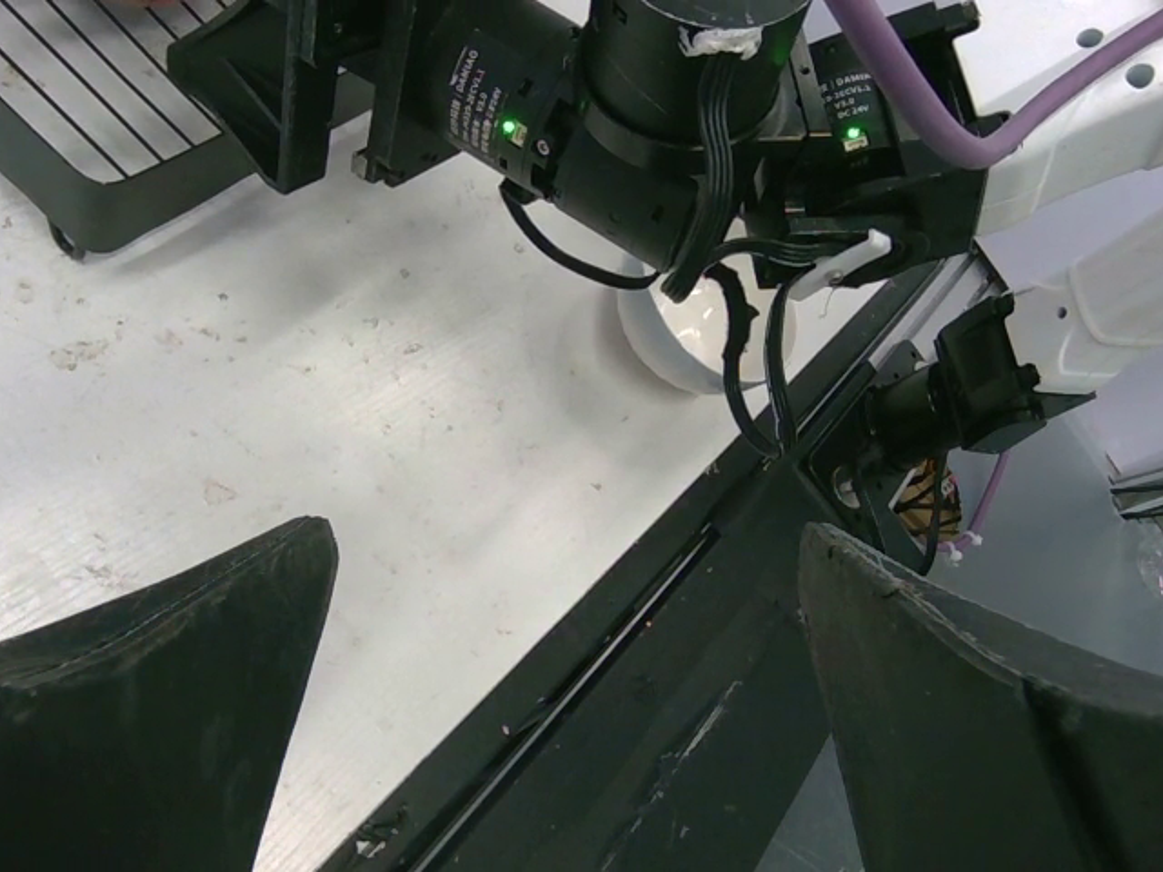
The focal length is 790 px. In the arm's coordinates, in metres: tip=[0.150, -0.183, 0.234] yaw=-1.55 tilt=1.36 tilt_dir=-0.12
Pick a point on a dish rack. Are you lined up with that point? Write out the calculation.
Dish rack: pixel (37, 71)
Where the gripper would land, going straight down: (286, 677)
Offset right in the image ~ -0.153 m
Offset up in the image ~ 0.251 m
Image right, in the arm's axes = (cos(yaw), sin(yaw)) = (cos(-1.55), sin(-1.55)) = (0.021, -1.000)
Image up, in the arm's axes = (-sin(yaw), cos(yaw)) = (1.000, 0.021)
Move = offset right * image right + offset up * image up = -0.153 * (0.021, -1.000) + 0.251 * (1.000, 0.021) = (0.248, 0.158) m
Goal = tip + move = (0.150, -0.183) + (0.248, 0.158) = (0.398, -0.025) m
Distance to move = sqrt(0.248**2 + 0.158**2) = 0.294 m
Lined up (within 0.02 m)? 0.294 >= 0.02, so no
